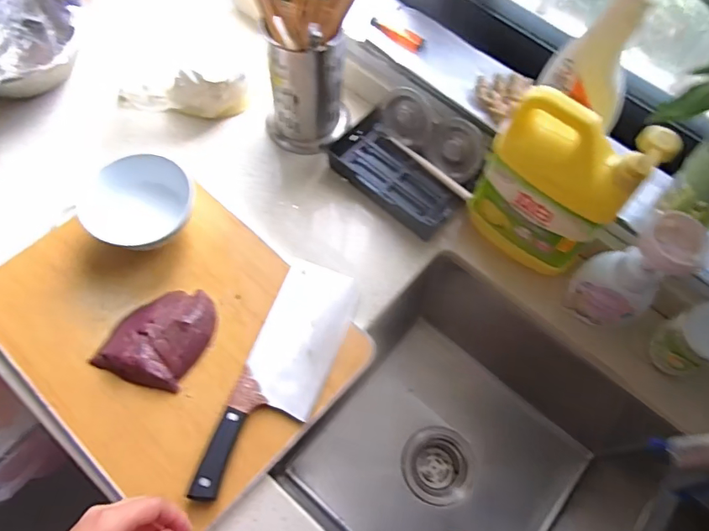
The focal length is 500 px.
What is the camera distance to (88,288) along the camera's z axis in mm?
597

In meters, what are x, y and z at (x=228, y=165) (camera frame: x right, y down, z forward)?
(-0.168, -0.134, 0.680)

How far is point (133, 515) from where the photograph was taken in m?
0.374

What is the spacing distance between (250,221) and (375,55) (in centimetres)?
29.0

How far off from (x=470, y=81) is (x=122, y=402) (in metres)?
0.580

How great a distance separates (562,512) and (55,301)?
0.738m

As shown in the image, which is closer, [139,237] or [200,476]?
[200,476]

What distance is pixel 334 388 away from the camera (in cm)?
56.1

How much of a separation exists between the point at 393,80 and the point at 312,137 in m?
0.136

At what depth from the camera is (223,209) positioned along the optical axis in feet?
2.131

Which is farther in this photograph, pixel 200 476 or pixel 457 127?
pixel 457 127

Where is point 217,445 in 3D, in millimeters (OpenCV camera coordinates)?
(-140, 185, 514)

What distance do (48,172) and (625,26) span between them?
759 mm

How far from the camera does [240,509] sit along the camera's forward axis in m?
0.513

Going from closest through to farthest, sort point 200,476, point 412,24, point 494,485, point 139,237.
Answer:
point 200,476 → point 139,237 → point 412,24 → point 494,485

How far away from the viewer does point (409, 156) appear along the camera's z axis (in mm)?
689

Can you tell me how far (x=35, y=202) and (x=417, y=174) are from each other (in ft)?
1.809

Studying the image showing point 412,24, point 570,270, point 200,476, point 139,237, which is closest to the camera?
point 200,476

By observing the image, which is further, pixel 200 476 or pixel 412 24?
pixel 412 24

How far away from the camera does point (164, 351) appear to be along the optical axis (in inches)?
21.67

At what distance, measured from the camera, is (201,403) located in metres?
0.547

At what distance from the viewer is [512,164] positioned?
533 millimetres

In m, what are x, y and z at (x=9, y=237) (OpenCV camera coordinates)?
(-0.482, -0.038, 0.711)
